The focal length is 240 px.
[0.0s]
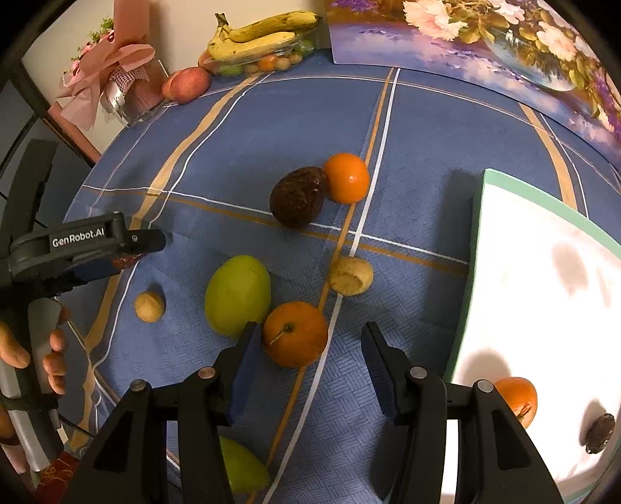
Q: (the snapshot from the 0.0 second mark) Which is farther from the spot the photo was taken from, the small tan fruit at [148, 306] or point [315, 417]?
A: Farther: the small tan fruit at [148, 306]
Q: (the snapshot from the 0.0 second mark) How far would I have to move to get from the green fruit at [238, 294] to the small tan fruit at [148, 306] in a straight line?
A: Roughly 3.6 inches.
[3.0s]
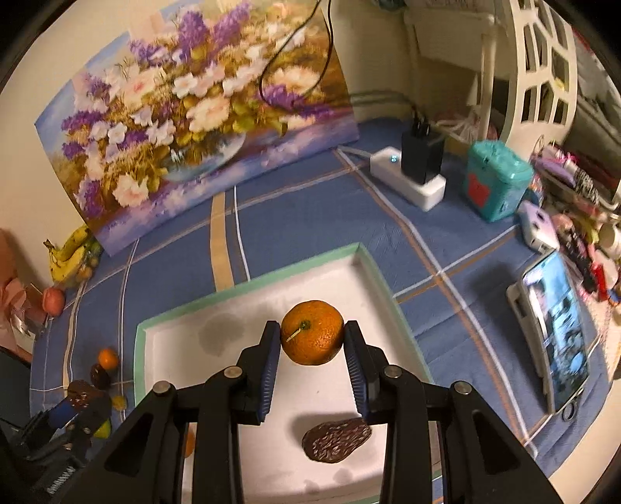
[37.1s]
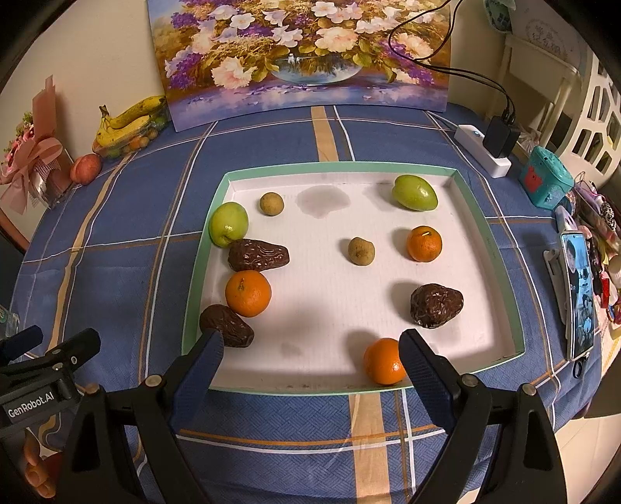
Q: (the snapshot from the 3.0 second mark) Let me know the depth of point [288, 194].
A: Approximately 13.6 inches.
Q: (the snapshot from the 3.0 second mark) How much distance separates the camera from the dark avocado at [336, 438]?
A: It's about 5.6 inches away.
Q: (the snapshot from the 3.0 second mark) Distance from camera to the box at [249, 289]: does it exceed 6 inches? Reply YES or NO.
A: YES
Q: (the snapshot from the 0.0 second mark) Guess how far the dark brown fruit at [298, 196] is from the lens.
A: Estimated at 5.5 inches.
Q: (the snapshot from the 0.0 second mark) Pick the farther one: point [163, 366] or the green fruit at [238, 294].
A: Point [163, 366] is further away.
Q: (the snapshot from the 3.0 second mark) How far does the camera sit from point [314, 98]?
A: Roughly 13.1 inches from the viewpoint.
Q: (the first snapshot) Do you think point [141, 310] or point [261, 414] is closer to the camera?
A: It's point [261, 414].
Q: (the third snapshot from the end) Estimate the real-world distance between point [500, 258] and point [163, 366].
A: Somewhere around 10.1 inches.
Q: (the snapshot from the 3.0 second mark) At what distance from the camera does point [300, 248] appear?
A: Point [300, 248] sits about 11.0 inches away.
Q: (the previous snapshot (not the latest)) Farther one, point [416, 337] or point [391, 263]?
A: Point [391, 263], I'd say.
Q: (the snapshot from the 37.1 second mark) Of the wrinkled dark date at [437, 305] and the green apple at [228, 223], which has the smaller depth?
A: The closer one is the wrinkled dark date.
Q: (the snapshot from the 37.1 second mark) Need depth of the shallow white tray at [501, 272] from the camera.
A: Roughly 7.1 inches.
